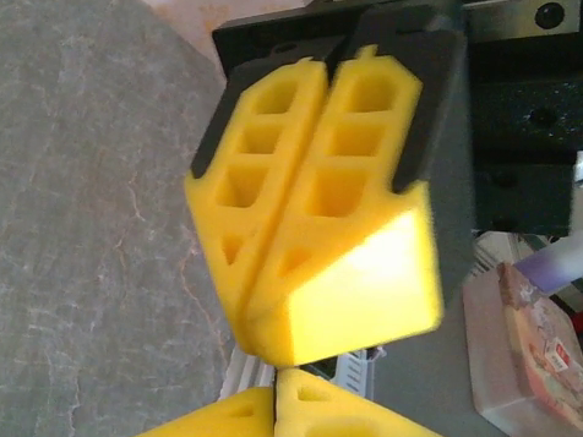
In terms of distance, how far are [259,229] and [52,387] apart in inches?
12.11

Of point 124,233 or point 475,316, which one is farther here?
point 475,316

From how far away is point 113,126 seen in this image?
50.0 cm

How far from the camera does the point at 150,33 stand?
25.16 inches

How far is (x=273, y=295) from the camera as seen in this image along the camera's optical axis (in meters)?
0.08

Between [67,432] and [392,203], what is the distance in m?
0.33

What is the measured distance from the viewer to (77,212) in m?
0.41

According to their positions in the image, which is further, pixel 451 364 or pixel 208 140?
pixel 451 364

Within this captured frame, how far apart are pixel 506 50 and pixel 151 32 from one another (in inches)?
24.12

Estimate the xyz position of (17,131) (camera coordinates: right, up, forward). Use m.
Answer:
(-0.245, 0.078, 0.418)

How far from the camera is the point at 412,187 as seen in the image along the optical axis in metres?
0.08

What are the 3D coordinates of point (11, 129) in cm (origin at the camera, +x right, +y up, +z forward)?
(-25.0, 8.0, 41.5)

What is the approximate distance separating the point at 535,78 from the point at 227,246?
3.32 inches

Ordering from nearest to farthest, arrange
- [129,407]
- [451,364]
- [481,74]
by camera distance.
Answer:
1. [481,74]
2. [129,407]
3. [451,364]

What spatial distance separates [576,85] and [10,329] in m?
0.36

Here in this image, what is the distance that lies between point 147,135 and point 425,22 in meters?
0.47

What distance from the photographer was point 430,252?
88mm

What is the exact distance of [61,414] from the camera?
1.050 ft

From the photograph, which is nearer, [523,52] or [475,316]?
[523,52]

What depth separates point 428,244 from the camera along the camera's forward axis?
0.284 feet

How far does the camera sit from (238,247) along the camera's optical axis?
91 mm

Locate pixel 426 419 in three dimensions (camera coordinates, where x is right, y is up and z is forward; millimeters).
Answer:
(161, -240, 580)

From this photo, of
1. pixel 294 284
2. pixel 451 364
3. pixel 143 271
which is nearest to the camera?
pixel 294 284
